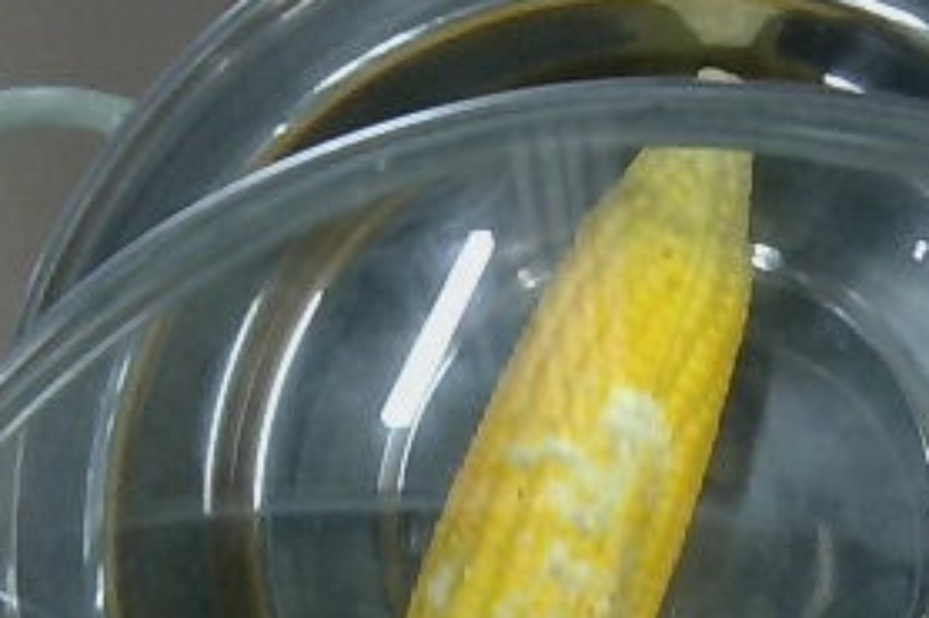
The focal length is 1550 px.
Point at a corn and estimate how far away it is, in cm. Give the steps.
Pixel: (549, 562)
Opposite edges: (453, 492), (669, 575)
Size in the image = √((669 − 453)² + (575 − 492)²) = 231 px
True size ≈ 4.7 cm
Distance from the camera = focal length × true size / size in the image = 1550 × 4.7 / 231 = 31.5 cm
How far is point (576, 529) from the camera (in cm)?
30.5
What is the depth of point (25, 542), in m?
0.268
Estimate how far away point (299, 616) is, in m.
0.298
